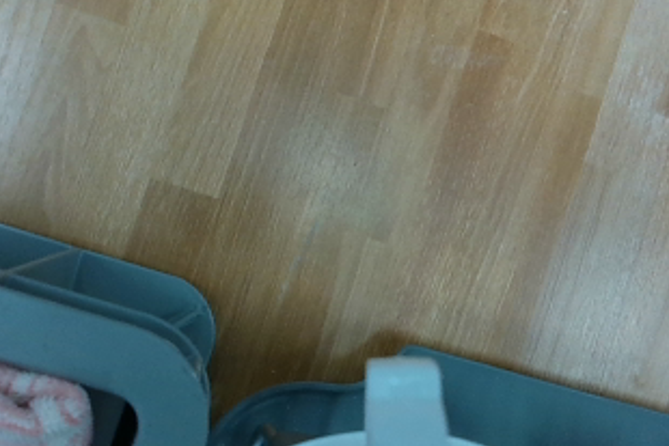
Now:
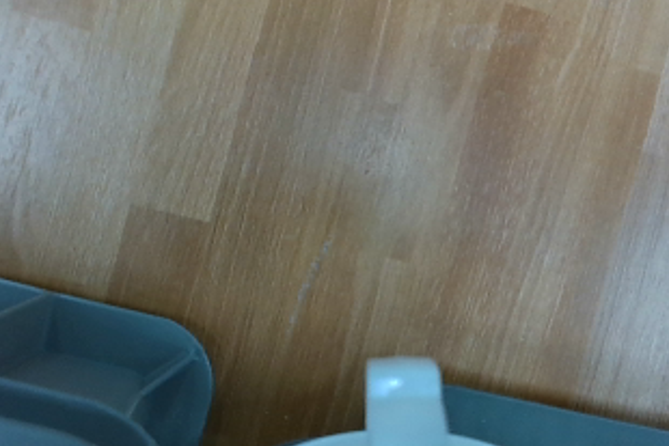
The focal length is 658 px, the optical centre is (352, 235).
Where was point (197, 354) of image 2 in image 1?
[203, 309]
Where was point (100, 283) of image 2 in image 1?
[118, 245]
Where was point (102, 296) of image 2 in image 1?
[120, 256]
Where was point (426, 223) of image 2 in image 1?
[402, 210]
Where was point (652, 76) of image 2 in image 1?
[595, 100]
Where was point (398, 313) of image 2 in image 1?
[374, 286]
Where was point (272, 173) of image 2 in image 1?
[275, 159]
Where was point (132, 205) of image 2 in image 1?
[152, 179]
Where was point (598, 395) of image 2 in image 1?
[538, 365]
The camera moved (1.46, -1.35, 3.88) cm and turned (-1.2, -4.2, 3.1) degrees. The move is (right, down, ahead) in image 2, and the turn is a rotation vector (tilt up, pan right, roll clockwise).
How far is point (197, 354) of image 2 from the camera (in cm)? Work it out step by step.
Match in image 1: (203, 309)
Lens distortion: small
Corrected for the turn = (203, 309) rotated by (1.2, 4.2, -3.1) degrees = (257, 301)
Disparity in x = 257 - 197 = 60 px
Pixels from centre = 257 - 352 = -95 px
Depth = (focal length × move right - pixels from centre × move ahead) / disparity = (658 × 1.46 - (-95) × 3.88) / 60 = (960.68 - (-368.6)) / 60 = 1329.28 / 60 = 22.2 cm
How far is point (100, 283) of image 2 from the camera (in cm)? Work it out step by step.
Match in image 1: (118, 245)
Lens distortion: small
Corrected for the turn = (118, 245) rotated by (1.2, 4.2, -3.1) degrees = (172, 242)
Disparity in x = 172 - 100 = 72 px
Pixels from centre = 172 - 352 = -180 px
Depth = (focal length × move right - pixels from centre × move ahead) / disparity = (658 × 1.46 - (-180) × 3.88) / 72 = (960.68 - (-698.4)) / 72 = 1659.08 / 72 = 23.0 cm
